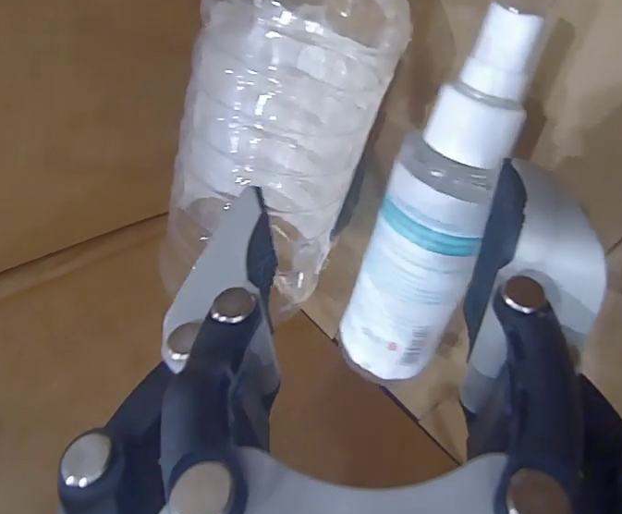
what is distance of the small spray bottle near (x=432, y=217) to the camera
12.9 centimetres.

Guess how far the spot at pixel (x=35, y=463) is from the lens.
16.8 centimetres.

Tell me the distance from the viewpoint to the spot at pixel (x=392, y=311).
15.4 centimetres.

